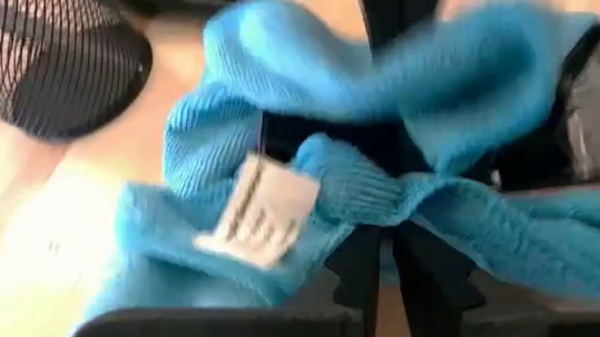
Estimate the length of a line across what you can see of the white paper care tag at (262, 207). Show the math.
Real size ≈ 2.9 cm
Edges: (236, 258), (284, 166)
Apparent size = √((284 - 236)² + (258 - 166)²) = 104 px
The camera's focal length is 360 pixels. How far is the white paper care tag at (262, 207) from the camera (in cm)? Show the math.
Depth = focal length · real size / apparent size = 360 · 2.9 / 104 = 10.0 cm
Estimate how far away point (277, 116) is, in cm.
12.2
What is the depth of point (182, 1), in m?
0.19
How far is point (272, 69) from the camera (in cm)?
11.2
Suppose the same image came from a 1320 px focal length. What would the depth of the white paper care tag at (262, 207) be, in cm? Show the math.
Depth = focal length · real size / apparent size = 1320 · 2.9 / 104 = 36.8 cm
